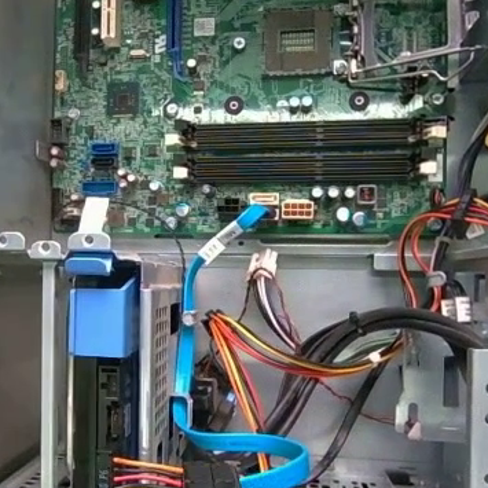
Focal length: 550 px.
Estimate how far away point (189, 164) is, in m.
0.328
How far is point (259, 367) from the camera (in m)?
0.347
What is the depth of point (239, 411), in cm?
35.0
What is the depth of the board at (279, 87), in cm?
33.8
